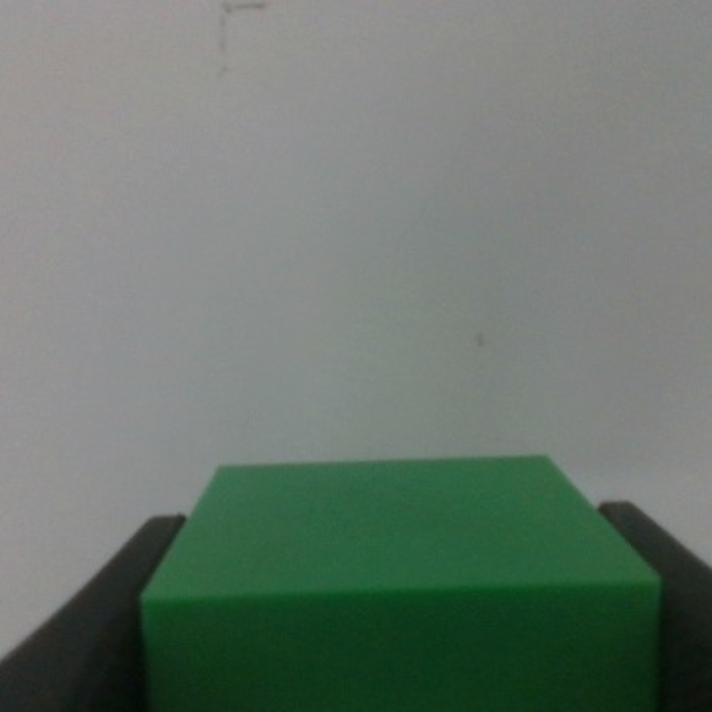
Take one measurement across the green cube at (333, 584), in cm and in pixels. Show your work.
Real size ~ 5.3 cm
Endpoints: (149, 584), (657, 584)
Apparent size = 657 - 149 = 508 px
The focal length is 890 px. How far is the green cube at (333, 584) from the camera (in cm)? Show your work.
Depth = focal length * real size / apparent size = 890 * 5.3 / 508 = 9.3 cm
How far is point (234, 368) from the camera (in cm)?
17.4
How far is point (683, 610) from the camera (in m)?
0.09
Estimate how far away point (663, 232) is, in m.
0.17
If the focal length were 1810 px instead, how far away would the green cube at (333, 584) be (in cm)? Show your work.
Depth = focal length * real size / apparent size = 1810 * 5.3 / 508 = 18.9 cm
